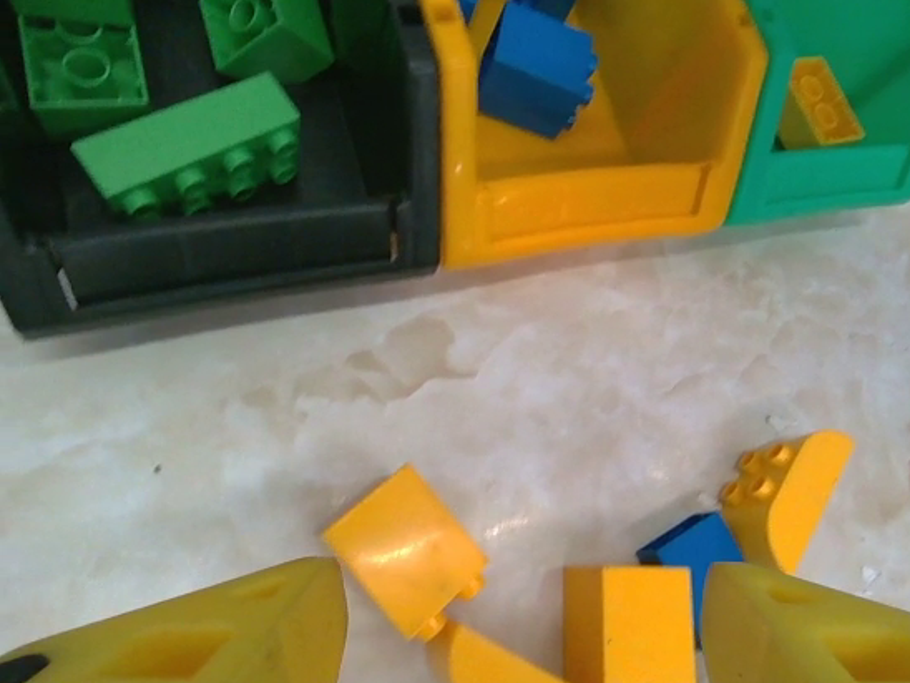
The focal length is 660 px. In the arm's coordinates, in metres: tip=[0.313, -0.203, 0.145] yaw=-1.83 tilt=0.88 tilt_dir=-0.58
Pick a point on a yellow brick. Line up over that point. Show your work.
Yellow brick: at (626, 624)
Spot straight below the gripper: (392, 596)
Offset right in the picture ≈ 0.072 m
Offset up in the picture ≈ -0.008 m
Picture right, in the arm's axes = (cos(yaw), sin(yaw)) = (cos(-1.83), sin(-1.83)) = (-0.256, -0.967)
Picture up, in the arm's axes = (-sin(yaw), cos(yaw)) = (0.967, -0.256)
Move = offset right * picture right + offset up * picture up = 0.072 * (-0.256, -0.967) + (-0.008) * (0.967, -0.256) = (-0.026, -0.068) m
New position = tip + move = (0.313, -0.203) + (-0.026, -0.068) = (0.287, -0.271) m
Distance to move = sqrt((-0.026)^2 + (-0.068)^2) = 0.073 m
Lined up before moving (within 0.02 m)? 0.073 >= 0.02, so no
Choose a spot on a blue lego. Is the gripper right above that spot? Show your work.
Blue lego: at (538, 65)
Spot straight below the gripper: (392, 596)
Offset right in the picture ≈ 0.039 m
Offset up in the picture ≈ 0.192 m
Picture right, in the arm's axes = (cos(yaw), sin(yaw)) = (cos(-1.83), sin(-1.83)) = (-0.256, -0.967)
Picture up, in the arm's axes = (-sin(yaw), cos(yaw)) = (0.967, -0.256)
Move = offset right * picture right + offset up * picture up = 0.039 * (-0.256, -0.967) + 0.192 * (0.967, -0.256) = (0.176, -0.087) m
New position = tip + move = (0.313, -0.203) + (0.176, -0.087) = (0.489, -0.290) m
Distance to move = sqrt(0.176^2 + (-0.087)^2) = 0.196 m
Lined up (within 0.02 m)? 0.196 >= 0.02, so no
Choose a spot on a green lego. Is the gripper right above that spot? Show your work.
Green lego: at (221, 142)
Spot straight below the gripper: (392, 596)
Offset right in the picture ≈ -0.066 m
Offset up in the picture ≈ 0.131 m
Picture right, in the arm's axes = (cos(yaw), sin(yaw)) = (cos(-1.83), sin(-1.83)) = (-0.256, -0.967)
Picture up, in the arm's axes = (-sin(yaw), cos(yaw)) = (0.967, -0.256)
Move = offset right * picture right + offset up * picture up = -0.066 * (-0.256, -0.967) + 0.131 * (0.967, -0.256) = (0.144, 0.030) m
New position = tip + move = (0.313, -0.203) + (0.144, 0.030) = (0.457, -0.173) m
Distance to move = sqrt(0.144^2 + 0.030^2) = 0.147 m
Lined up (within 0.02 m)? 0.147 >= 0.02, so no
